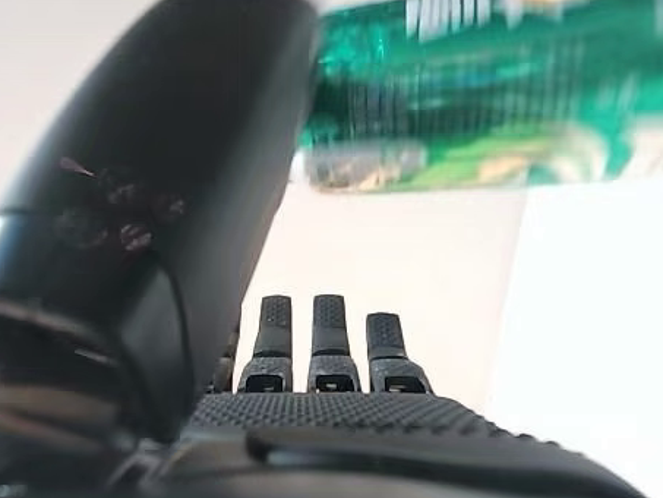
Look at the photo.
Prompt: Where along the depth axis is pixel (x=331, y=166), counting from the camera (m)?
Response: 0.136 m

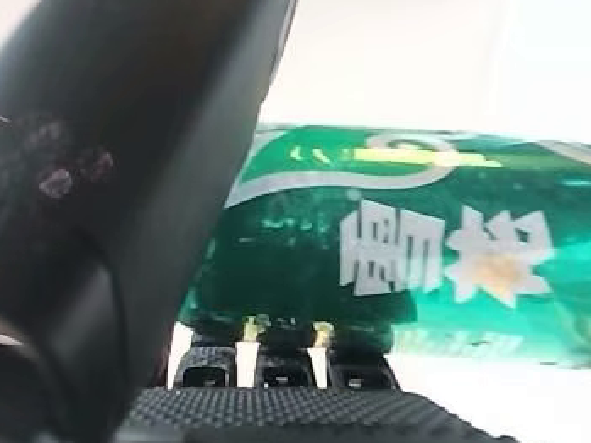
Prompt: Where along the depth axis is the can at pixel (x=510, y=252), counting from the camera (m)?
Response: 0.122 m

